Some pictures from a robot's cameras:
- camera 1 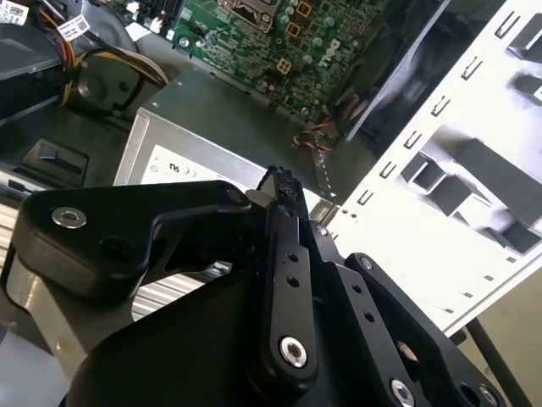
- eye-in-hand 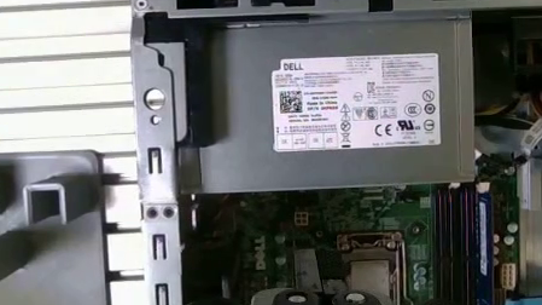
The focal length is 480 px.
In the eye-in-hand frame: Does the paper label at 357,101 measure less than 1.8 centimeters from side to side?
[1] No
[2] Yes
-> [1] No
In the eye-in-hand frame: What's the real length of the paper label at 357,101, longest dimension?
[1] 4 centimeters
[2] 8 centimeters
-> [2] 8 centimeters
